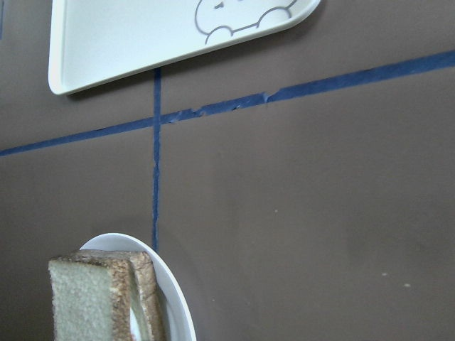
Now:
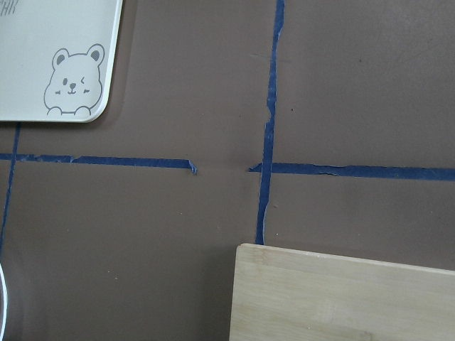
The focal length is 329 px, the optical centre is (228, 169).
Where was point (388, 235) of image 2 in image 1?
out of view
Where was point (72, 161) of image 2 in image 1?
[267, 100]
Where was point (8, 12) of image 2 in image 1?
out of view
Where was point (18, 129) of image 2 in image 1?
[157, 80]
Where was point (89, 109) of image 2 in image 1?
[288, 8]
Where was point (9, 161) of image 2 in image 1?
[151, 128]
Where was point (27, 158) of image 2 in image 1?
[179, 116]
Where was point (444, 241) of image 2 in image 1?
out of view
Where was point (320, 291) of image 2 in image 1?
out of view
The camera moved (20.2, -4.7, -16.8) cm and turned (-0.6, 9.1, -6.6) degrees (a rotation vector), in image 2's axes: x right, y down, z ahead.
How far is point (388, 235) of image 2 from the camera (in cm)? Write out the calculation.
Match in image 1: out of view, so can't triangulate
Depth ~ 27.3 cm
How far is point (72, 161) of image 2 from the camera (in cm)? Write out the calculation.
Match in image 1: (267, 100)
Lens distortion: small
Corrected for the turn = (267, 100) rotated by (0.6, -9.1, 6.6) degrees = (223, 99)
Parallax in x = 223 - 72 = 151 px
Pixels from centre = 223 - 228 = -5 px
Depth = (focal length * move right - pixels from centre * move ahead) / parallax = (329 * 20.2 - (-5) * (-16.8)) / 151 = (6645.8 - 84) / 151 = 6561.8 / 151 = 43.5 cm
